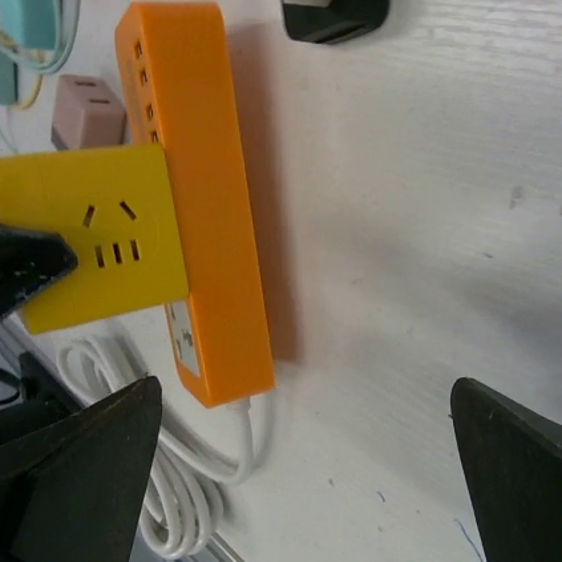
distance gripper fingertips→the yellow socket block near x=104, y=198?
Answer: 10 centimetres
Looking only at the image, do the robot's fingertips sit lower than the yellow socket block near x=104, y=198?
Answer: yes
